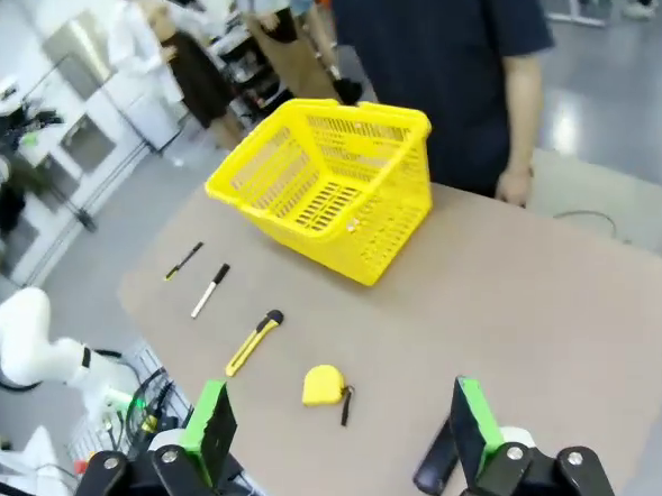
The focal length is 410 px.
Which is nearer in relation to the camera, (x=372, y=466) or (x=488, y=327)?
(x=372, y=466)

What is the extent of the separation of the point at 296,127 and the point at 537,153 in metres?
1.583

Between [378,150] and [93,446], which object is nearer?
[378,150]

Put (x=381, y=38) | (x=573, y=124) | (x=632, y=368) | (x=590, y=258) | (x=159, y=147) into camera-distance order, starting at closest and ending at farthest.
1. (x=632, y=368)
2. (x=590, y=258)
3. (x=381, y=38)
4. (x=573, y=124)
5. (x=159, y=147)

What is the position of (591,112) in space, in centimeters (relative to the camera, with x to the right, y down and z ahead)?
(145.2, -77.4, 186.9)

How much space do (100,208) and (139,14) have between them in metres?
2.848

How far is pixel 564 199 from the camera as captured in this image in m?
1.653

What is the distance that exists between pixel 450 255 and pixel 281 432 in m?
0.385

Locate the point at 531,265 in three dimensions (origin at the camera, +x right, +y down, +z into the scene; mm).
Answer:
(298, 24, 557)

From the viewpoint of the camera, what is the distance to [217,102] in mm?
2308

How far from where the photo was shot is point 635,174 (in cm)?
153.9

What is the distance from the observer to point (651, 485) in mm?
822

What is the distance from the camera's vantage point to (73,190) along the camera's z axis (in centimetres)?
379.4

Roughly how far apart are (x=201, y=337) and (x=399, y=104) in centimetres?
62.5

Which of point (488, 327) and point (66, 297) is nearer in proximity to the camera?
point (488, 327)

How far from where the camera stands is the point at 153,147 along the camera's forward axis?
4093mm

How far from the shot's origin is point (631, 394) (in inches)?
15.08

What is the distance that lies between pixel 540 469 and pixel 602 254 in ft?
1.805

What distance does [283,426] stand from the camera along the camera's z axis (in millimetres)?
578

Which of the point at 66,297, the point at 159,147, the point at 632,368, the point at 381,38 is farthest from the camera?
the point at 159,147

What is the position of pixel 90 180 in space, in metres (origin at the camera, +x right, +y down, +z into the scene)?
(-2.633, -0.766, 3.897)

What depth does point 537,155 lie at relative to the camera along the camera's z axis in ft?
6.140

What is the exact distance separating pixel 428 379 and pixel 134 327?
2.421 m
